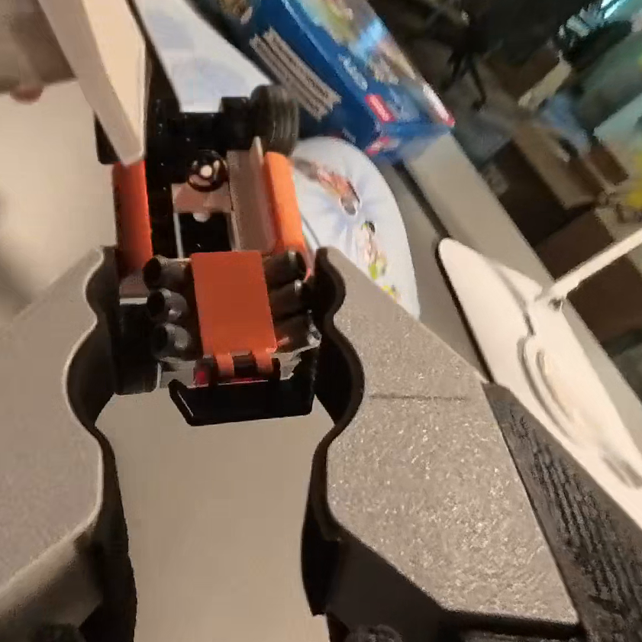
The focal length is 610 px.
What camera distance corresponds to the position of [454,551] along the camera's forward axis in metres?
0.073

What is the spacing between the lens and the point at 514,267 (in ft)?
1.779

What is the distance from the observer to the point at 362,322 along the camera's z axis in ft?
0.360

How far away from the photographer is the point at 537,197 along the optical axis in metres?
2.971

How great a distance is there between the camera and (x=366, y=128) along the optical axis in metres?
0.369

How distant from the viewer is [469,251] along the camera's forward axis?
478mm

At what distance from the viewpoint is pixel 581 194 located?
2876 millimetres

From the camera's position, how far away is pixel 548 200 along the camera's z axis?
2.918 metres

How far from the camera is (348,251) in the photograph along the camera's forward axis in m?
0.298
